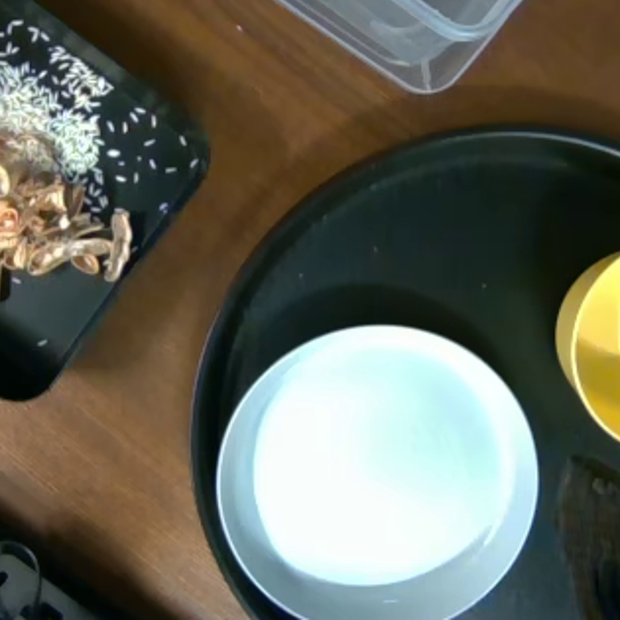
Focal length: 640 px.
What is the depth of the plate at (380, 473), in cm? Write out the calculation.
Real size ≈ 18.7 cm
Opposite edges: (217, 472), (538, 472)
Size in pixels = 538 - 217 = 321 px
Depth = focal length · real size / size in pixels = 640 · 18.7 / 321 = 37.3 cm
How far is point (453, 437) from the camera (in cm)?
38.7
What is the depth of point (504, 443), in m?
0.379
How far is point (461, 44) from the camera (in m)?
0.370
